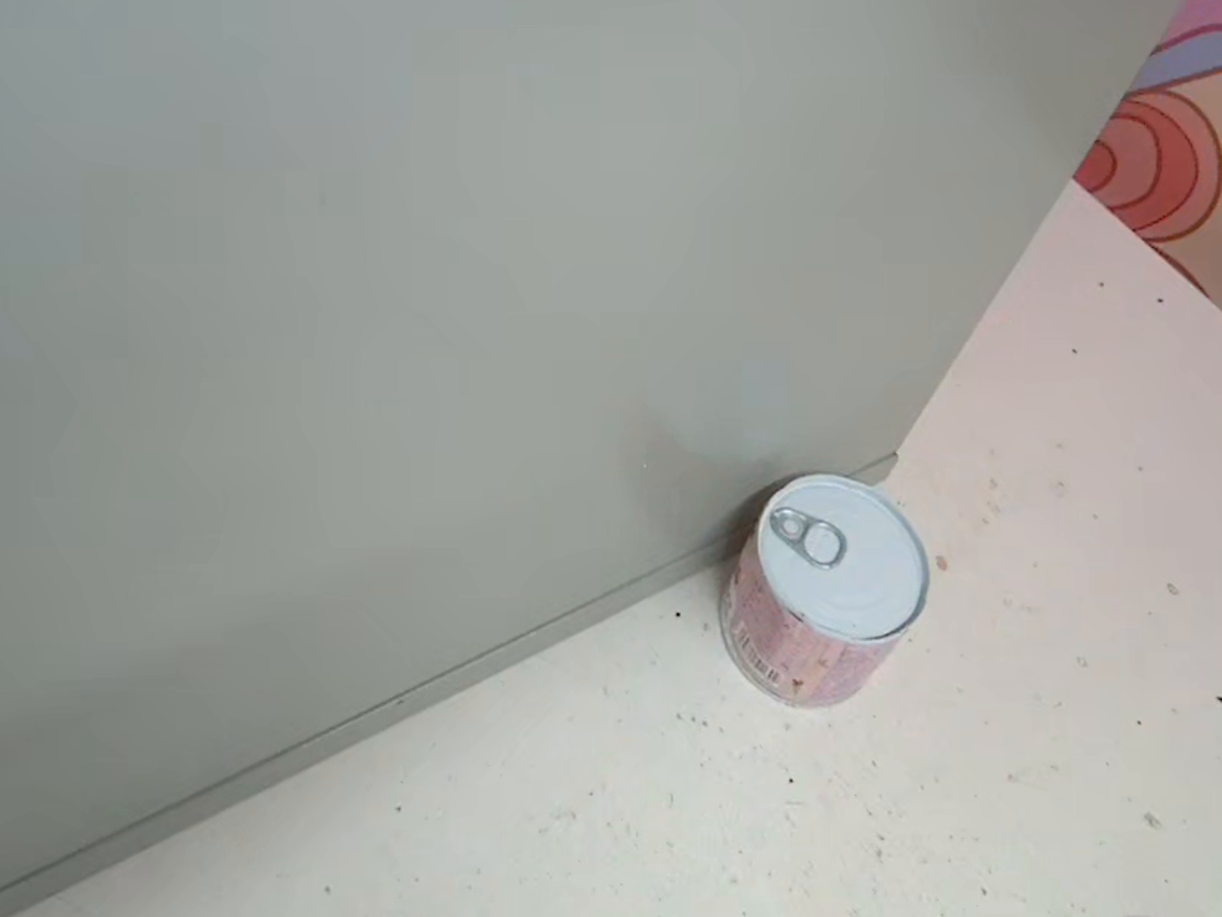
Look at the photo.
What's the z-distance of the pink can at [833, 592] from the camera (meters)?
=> 0.403
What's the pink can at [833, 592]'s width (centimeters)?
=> 7.3
